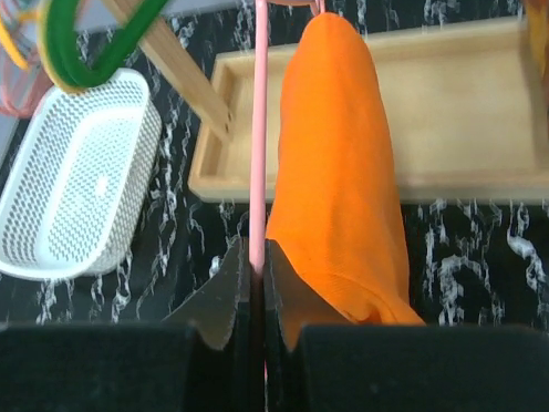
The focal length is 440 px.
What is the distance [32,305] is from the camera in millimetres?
707

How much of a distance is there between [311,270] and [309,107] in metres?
0.112

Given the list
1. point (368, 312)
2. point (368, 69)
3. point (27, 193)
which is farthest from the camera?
point (27, 193)

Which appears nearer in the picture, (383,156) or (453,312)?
(383,156)

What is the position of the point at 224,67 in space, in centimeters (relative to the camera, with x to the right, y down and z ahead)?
(-8.3, -22.8, 69.9)

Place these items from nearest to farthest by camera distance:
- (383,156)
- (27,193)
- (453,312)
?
(383,156)
(453,312)
(27,193)

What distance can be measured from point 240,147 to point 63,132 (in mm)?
362

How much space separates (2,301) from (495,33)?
872 mm

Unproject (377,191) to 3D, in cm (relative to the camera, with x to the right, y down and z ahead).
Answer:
(5.8, -0.9, 24.4)

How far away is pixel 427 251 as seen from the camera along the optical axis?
543 millimetres

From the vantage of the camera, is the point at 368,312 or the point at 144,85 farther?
the point at 144,85

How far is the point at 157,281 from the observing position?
0.648 m

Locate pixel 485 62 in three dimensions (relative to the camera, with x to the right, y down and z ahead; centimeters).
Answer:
(29.5, -20.1, 60.3)

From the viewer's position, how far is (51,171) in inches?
30.40

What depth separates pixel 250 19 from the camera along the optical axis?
0.791 m

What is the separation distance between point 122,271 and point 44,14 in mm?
470

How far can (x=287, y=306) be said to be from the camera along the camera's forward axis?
0.283 feet

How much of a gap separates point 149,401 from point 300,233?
18.3 cm

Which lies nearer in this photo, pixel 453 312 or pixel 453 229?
pixel 453 312

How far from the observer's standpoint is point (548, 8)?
0.413 m

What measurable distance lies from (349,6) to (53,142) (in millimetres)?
579

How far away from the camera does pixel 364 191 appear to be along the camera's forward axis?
0.772ft

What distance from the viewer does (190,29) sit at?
83.5cm
